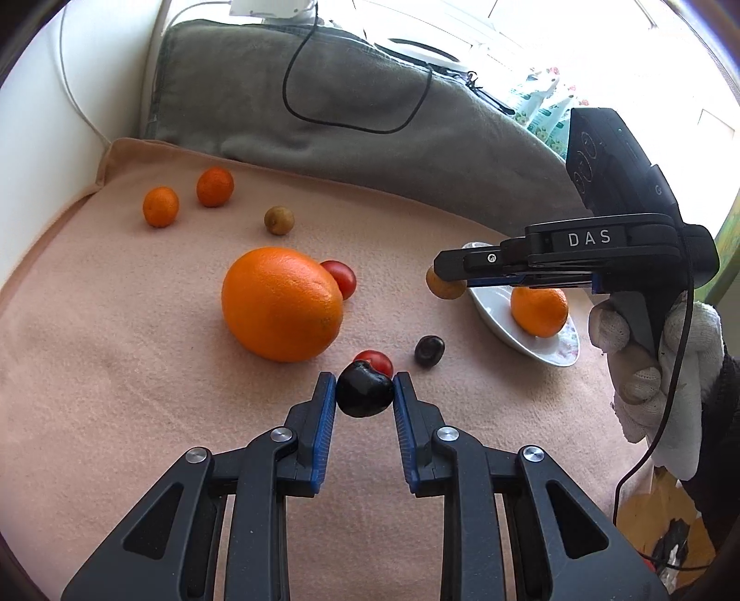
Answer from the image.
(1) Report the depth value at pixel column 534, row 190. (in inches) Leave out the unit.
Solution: 14.4
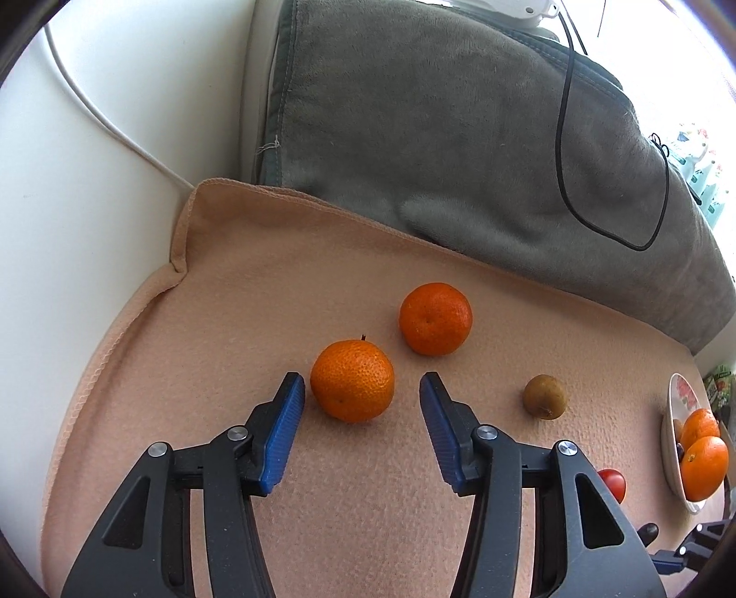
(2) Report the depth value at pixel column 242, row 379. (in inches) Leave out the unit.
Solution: 4.9
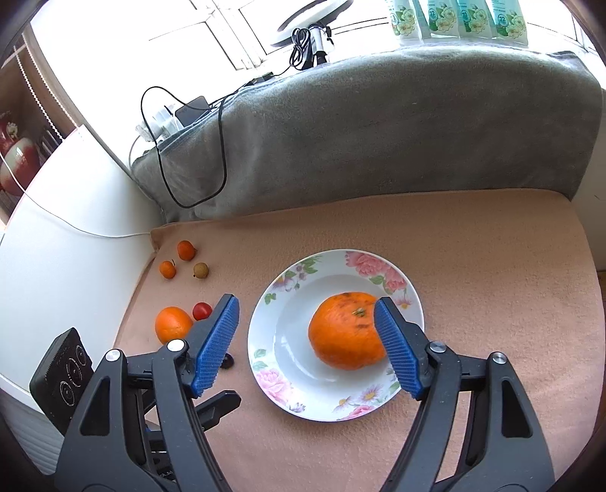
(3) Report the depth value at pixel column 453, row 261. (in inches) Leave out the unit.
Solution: 8.5
